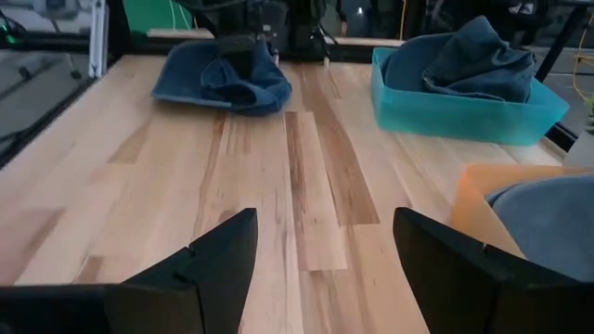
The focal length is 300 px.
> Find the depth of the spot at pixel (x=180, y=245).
Around 274 mm.
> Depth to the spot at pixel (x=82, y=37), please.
Around 626 mm.
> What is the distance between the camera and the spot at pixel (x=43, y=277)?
Around 241 mm.
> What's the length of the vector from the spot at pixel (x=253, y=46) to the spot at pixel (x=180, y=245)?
Around 309 mm.
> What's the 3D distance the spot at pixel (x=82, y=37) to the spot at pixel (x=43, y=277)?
Around 586 mm.
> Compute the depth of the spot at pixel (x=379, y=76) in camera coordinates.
Around 469 mm.
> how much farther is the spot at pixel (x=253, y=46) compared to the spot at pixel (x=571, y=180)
Around 175 mm.
